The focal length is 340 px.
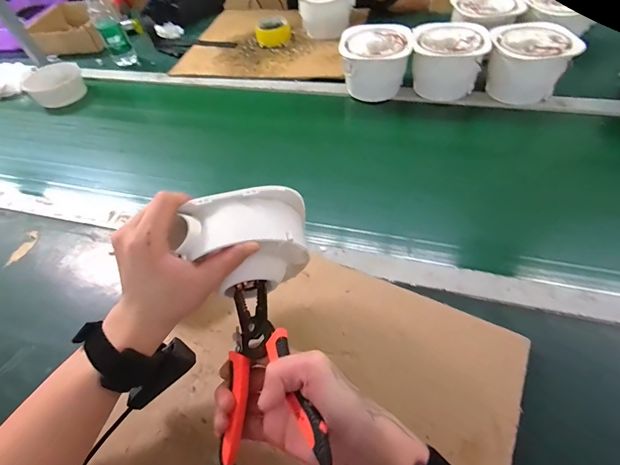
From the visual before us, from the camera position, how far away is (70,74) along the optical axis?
0.85 meters

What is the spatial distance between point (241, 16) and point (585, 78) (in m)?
0.95

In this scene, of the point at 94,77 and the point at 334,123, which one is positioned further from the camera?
the point at 94,77

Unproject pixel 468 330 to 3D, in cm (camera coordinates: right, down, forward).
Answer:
(18.2, 11.2, 39.4)

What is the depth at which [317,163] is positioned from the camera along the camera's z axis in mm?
693

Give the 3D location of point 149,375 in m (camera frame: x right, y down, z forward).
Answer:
(-0.158, 0.141, 0.339)

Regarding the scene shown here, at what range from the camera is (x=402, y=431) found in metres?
0.26

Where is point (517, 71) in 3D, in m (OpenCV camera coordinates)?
(0.368, -0.285, 0.610)

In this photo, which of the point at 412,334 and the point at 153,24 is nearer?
the point at 412,334

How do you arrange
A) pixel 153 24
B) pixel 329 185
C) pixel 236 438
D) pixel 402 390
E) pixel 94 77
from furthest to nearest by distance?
pixel 153 24, pixel 94 77, pixel 329 185, pixel 402 390, pixel 236 438

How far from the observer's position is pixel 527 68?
0.60 meters

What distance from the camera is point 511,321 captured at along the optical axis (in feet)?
1.40

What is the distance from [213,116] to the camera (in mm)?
727

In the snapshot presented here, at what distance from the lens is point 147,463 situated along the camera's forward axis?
352mm

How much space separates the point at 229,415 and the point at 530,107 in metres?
0.75

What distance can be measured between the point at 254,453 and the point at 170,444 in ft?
0.30

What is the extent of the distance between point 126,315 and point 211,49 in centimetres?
85.1

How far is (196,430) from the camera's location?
367mm

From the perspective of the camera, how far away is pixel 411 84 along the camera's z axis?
0.74 meters

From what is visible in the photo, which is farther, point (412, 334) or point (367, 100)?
point (367, 100)

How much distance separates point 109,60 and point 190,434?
3.274ft

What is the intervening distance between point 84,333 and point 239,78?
2.244ft

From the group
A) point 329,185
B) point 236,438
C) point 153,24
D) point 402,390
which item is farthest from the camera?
point 153,24
